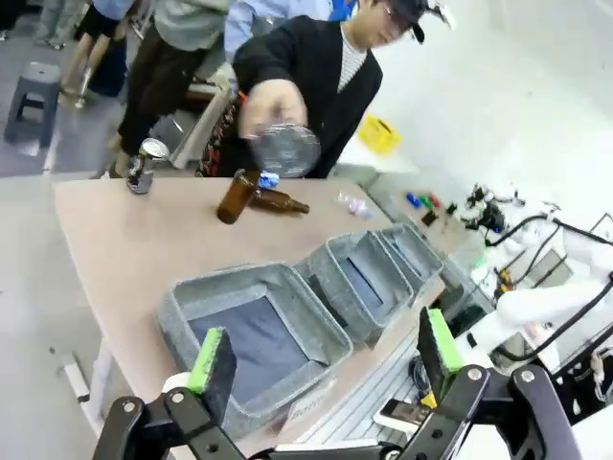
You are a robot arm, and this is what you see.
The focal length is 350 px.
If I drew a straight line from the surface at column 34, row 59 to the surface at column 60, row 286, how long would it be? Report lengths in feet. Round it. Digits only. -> 8
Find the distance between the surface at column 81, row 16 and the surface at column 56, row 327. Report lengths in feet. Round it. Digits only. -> 10
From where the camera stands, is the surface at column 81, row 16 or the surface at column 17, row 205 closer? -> surface at column 17, row 205
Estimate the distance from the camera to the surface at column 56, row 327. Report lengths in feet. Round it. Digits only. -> 3
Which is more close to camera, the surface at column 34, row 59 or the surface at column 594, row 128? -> surface at column 34, row 59
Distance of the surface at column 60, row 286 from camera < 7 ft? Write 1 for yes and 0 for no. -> 1
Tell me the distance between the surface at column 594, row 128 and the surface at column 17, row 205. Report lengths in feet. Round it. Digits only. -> 15
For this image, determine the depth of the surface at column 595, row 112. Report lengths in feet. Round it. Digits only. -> 8
